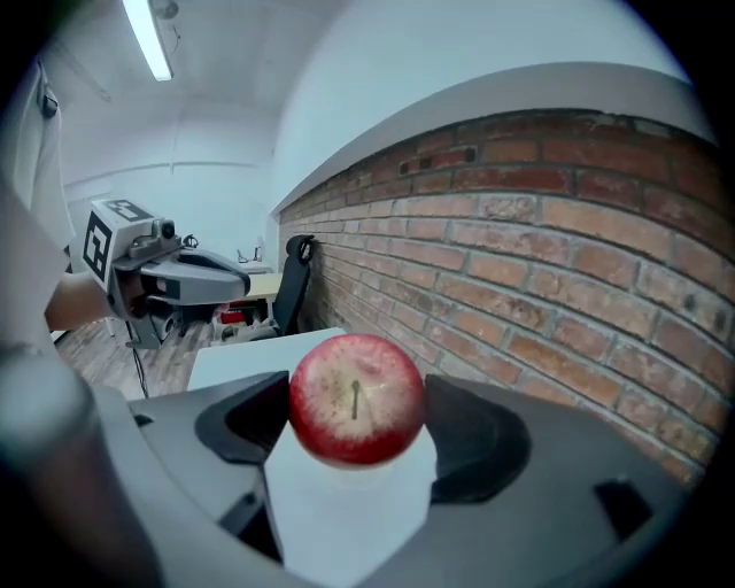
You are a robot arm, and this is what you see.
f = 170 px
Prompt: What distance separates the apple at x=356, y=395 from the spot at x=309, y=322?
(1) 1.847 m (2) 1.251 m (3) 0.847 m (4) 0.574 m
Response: 2

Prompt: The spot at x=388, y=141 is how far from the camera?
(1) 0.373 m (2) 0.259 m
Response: 1

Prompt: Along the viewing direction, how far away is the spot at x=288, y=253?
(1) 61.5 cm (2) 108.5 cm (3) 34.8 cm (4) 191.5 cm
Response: 2

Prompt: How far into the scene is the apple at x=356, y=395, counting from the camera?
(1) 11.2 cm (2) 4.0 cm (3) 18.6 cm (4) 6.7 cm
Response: 4

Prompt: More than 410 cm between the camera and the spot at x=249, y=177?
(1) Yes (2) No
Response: 2

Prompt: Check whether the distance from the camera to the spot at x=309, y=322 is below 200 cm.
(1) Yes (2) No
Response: 1

